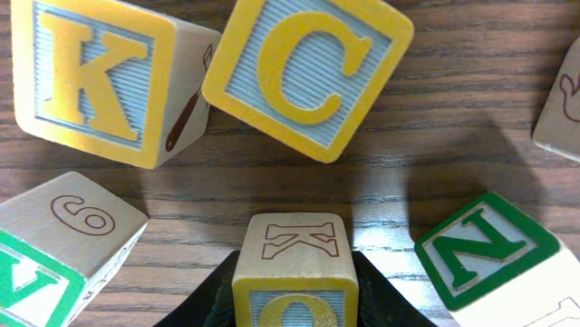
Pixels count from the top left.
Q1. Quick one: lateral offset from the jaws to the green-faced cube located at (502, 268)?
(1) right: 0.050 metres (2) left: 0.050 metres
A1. 1

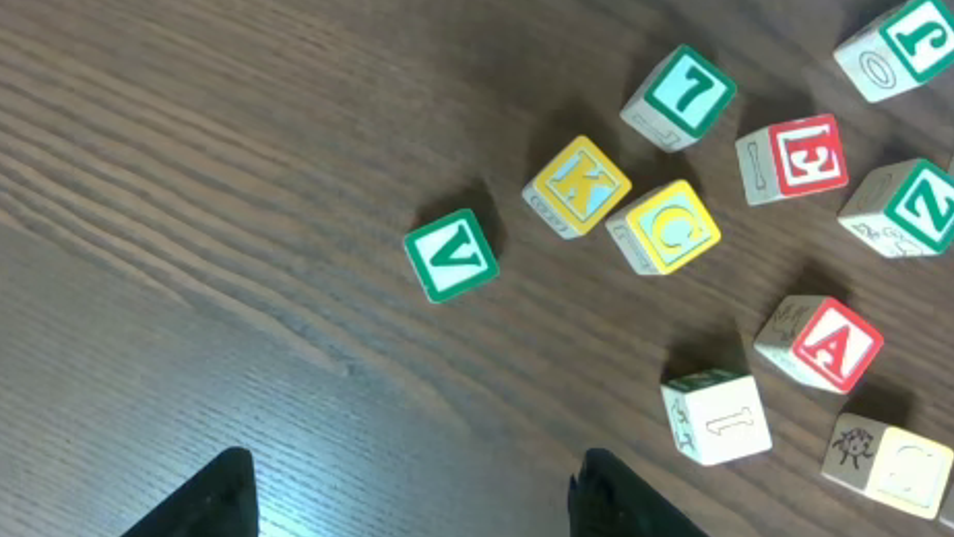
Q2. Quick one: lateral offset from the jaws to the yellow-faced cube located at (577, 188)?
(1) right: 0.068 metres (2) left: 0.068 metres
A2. 1

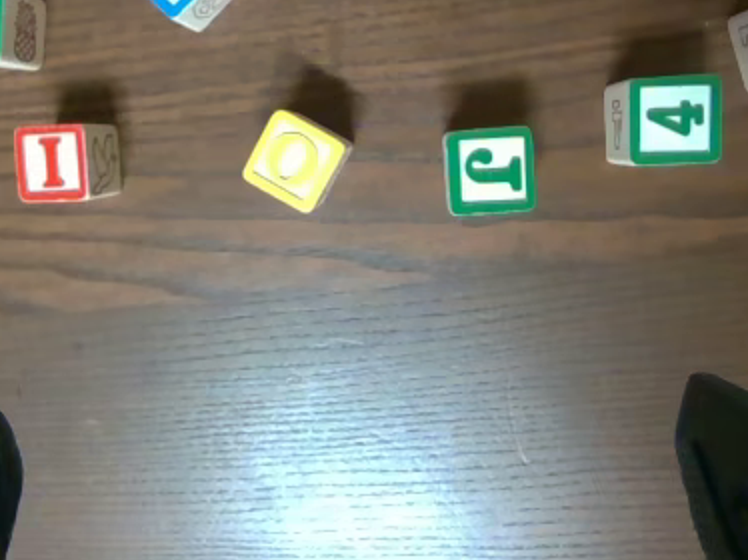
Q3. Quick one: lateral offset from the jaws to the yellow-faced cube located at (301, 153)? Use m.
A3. left: 0.011 metres

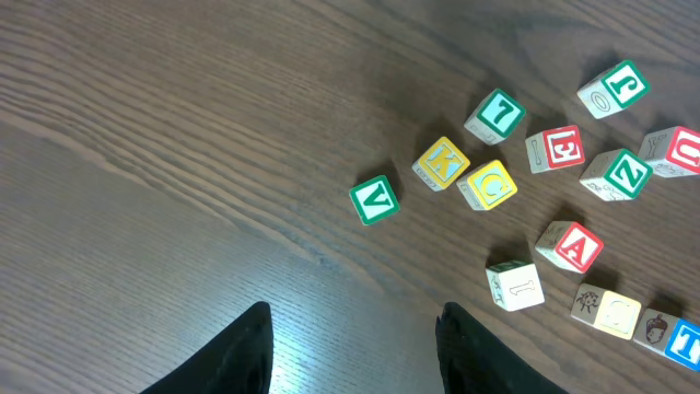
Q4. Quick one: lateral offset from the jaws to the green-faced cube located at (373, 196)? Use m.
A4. right: 0.016 metres

